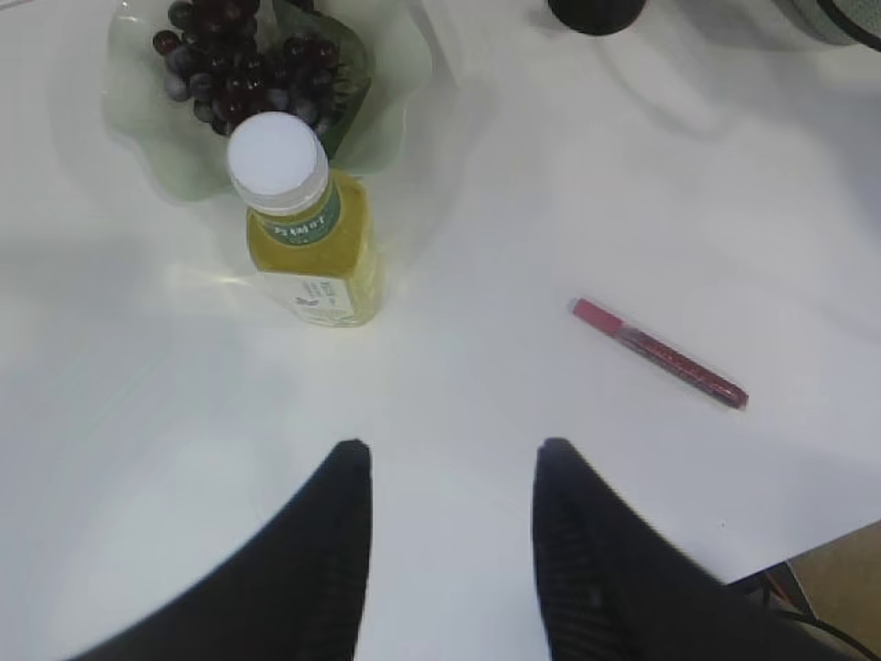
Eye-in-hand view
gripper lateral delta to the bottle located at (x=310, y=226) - left by 65 mm
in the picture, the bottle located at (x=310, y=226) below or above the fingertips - above
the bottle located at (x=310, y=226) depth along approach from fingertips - 207 mm
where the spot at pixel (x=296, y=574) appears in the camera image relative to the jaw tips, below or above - below
